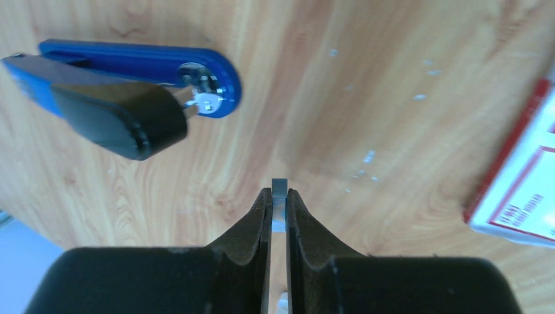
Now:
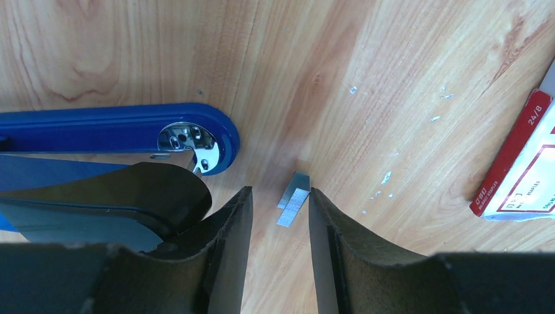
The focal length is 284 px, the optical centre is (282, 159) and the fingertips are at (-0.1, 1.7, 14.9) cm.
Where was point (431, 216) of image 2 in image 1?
[420, 215]
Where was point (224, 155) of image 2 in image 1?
[225, 101]
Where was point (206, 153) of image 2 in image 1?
[212, 96]
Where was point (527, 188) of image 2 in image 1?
[524, 201]
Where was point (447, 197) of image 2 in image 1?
[438, 196]
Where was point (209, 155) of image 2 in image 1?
[214, 98]
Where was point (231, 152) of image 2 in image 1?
[231, 100]
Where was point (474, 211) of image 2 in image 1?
[464, 218]
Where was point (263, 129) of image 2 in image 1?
[256, 82]
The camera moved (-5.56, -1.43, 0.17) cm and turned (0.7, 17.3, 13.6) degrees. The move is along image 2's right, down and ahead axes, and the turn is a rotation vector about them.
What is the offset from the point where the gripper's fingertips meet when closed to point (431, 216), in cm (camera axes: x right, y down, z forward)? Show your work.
In image 1: (420, 215)
Lens distortion: small
With the camera's turn undone = (420, 215) rotated by (-0.7, -17.3, -13.6) degrees = (334, 192)
Parallax in x = 334 - 431 = -97 px
Pixels from centre = 334 - 282 = 52 px
Depth = (focal length × move right - pixels from centre × move ahead) / parallax = (284 × (-5.56) - 52 × 0.17) / (-97) = (-1579.04 - 8.84) / (-97) = -1587.88 / (-97) = 16.4 cm
Right of the camera = (x - centre x) × depth / focal length = (431 - 282) × 16.4 / 284 = 8.6 cm
Down from the camera = (y - centre y) × depth / focal length = (216 - 159) × 16.4 / 284 = 3.3 cm
Offset = (right, down, depth) - fingertips = (8.6, 3.3, 16.4) - (-0.1, 1.7, 14.9) = (8.7, 1.6, 1.5) cm
Would the fingertips close on that exact spot? no
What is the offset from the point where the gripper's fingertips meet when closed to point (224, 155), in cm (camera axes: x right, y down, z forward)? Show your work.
In image 1: (225, 101)
Lens distortion: small
With the camera's turn undone = (225, 101) rotated by (-0.7, -17.3, -13.6) degrees = (114, 125)
Parallax in x = 114 - 224 = -110 px
Pixels from centre = 114 - 282 = -168 px
Depth = (focal length × move right - pixels from centre × move ahead) / parallax = (284 × (-5.56) - (-168) × 0.17) / (-110) = (-1579.04 - (-28.56)) / (-110) = -1550.48 / (-110) = 14.1 cm
Right of the camera = (x - centre x) × depth / focal length = (224 - 282) × 14.1 / 284 = -2.9 cm
Down from the camera = (y - centre y) × depth / focal length = (155 - 159) × 14.1 / 284 = -0.2 cm
Offset = (right, down, depth) - fingertips = (-2.9, -0.2, 14.1) - (-0.1, 1.7, 14.9) = (-2.8, -1.9, -0.8) cm
Would the fingertips close on that exact spot? no
